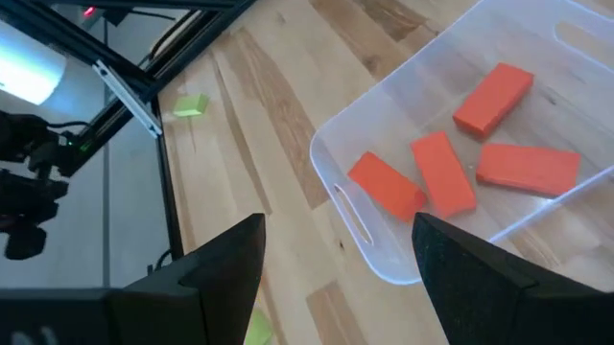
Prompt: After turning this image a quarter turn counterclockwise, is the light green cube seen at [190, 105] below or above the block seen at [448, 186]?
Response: Below

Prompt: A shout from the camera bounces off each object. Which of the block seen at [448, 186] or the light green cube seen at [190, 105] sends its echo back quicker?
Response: The block

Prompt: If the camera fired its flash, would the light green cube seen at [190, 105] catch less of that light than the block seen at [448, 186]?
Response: Yes

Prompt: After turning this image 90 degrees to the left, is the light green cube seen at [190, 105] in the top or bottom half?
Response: Bottom

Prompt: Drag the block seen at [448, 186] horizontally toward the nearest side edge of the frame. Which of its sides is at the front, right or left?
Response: Right

